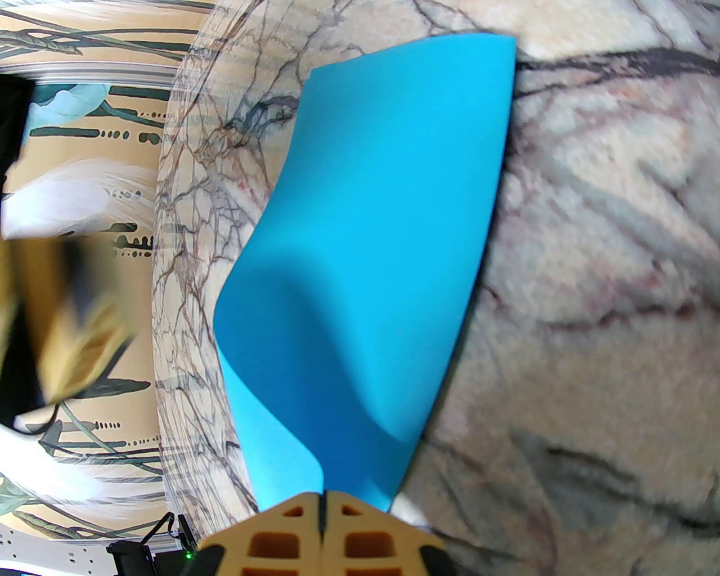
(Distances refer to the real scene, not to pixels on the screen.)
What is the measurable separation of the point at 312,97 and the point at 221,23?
0.251 m

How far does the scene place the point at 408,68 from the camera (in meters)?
0.087

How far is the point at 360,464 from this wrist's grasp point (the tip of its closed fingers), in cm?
1.2

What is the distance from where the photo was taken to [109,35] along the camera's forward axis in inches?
15.33

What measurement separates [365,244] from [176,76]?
0.561 m

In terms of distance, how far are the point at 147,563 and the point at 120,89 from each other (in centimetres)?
77.7

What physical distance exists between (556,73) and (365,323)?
8.1 centimetres

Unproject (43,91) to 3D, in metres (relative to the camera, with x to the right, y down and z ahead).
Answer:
(-0.513, -0.363, 0.446)

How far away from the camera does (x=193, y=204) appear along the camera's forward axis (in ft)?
0.987

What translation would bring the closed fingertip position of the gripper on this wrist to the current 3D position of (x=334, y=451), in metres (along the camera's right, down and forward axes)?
(0.000, -0.002, 0.014)

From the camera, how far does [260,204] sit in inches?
6.92

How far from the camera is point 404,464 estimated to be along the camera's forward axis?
0.306 ft

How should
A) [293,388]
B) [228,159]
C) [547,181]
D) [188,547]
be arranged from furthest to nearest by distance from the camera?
1. [188,547]
2. [228,159]
3. [293,388]
4. [547,181]

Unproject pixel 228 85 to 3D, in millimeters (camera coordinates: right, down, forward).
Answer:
(-71, -148, 235)

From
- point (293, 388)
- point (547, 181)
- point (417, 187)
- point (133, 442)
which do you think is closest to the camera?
point (547, 181)

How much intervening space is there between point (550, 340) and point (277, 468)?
0.350 ft

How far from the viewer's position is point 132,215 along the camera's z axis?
0.595 meters

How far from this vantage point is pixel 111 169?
1.833 ft

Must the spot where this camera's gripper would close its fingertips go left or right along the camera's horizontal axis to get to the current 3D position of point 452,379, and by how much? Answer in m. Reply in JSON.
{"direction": "right", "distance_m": 0.027}

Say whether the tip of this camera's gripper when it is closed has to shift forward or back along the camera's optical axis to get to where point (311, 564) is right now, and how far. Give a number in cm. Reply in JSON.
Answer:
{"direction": "back", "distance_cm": 3.4}

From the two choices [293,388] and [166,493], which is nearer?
[293,388]

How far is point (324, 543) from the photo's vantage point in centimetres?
6.2

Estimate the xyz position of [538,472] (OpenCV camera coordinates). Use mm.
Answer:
(43, 37, 61)

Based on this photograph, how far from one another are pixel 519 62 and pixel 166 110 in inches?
24.42

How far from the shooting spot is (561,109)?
0.056 meters

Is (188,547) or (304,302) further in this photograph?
(188,547)

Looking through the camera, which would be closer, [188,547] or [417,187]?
[417,187]
